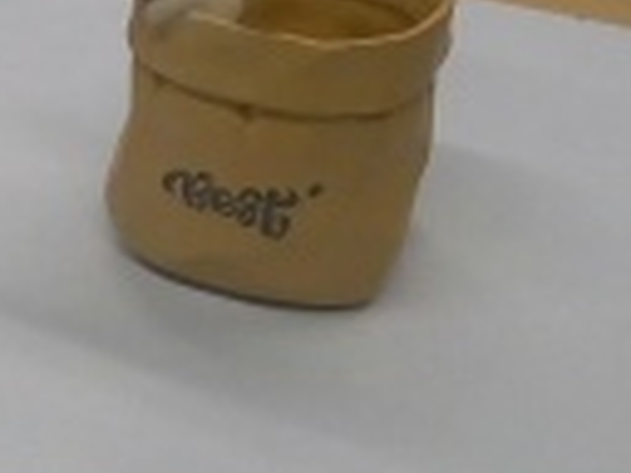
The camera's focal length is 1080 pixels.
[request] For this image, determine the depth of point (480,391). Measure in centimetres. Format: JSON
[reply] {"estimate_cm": 26.2}
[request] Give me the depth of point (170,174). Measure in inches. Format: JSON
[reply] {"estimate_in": 10.1}
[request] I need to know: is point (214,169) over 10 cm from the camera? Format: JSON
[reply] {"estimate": true}
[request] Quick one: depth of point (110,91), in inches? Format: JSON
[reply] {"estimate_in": 14.0}
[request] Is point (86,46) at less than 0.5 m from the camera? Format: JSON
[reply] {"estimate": true}
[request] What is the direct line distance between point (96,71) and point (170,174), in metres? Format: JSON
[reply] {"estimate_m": 0.126}
